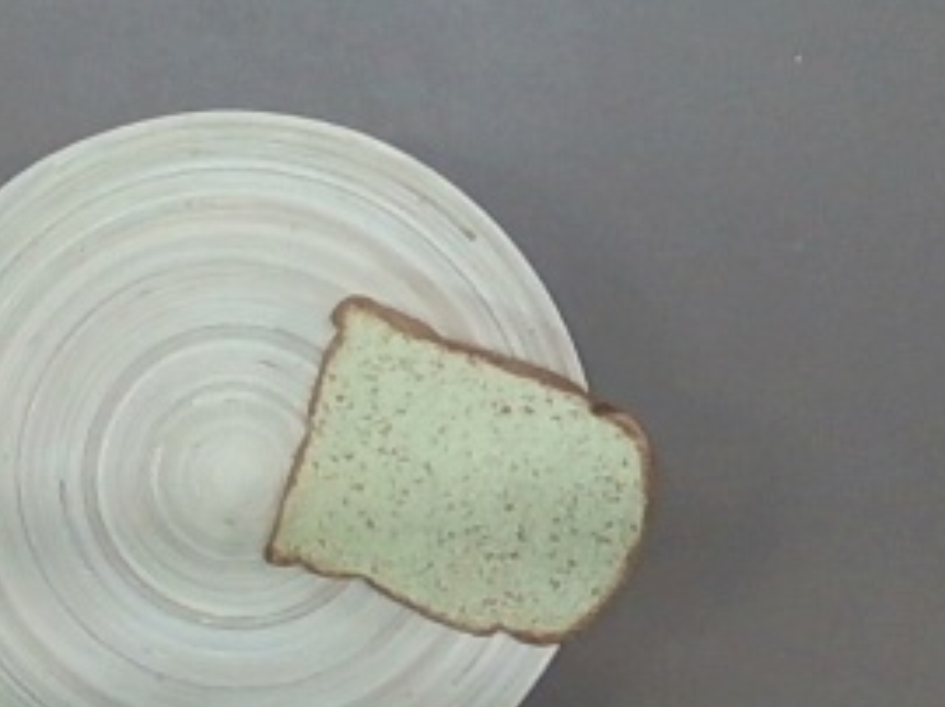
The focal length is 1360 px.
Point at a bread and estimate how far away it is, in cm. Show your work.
Position in the image: (463, 477)
Opposite edges: (308, 427), (642, 545)
Span in pixels = sqrt((642 - 308)^2 + (545 - 427)^2) = 354 px
Physical span ≈ 14.1 cm
Depth = focal length * physical span / span in pixels = 1360 * 14.1 / 354 = 54.2 cm
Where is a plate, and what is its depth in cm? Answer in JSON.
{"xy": [113, 337], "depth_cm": 56.8}
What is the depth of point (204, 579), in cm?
59.4
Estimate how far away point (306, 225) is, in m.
0.545
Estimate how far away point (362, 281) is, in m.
0.552
